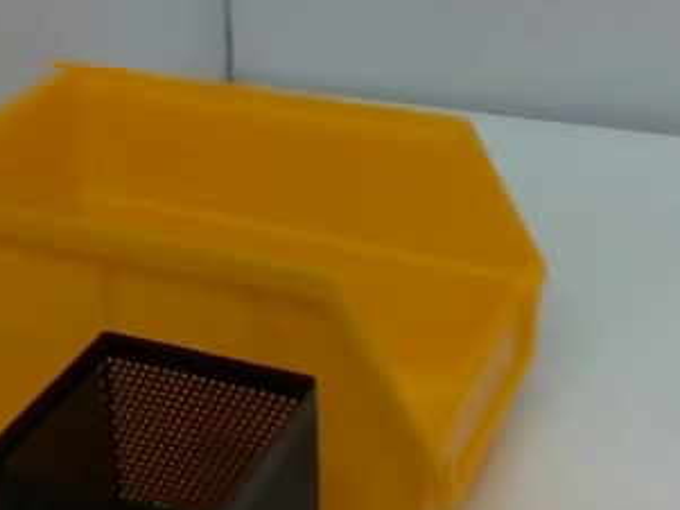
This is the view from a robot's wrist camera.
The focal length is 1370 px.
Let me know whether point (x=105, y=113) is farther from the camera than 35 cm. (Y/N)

Y

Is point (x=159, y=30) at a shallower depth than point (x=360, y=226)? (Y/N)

N

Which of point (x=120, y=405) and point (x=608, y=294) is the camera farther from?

point (x=608, y=294)

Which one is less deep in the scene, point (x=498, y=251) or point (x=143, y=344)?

point (x=143, y=344)

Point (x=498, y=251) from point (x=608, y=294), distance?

about 12.9 cm

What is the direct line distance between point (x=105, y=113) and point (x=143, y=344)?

about 19.9 cm

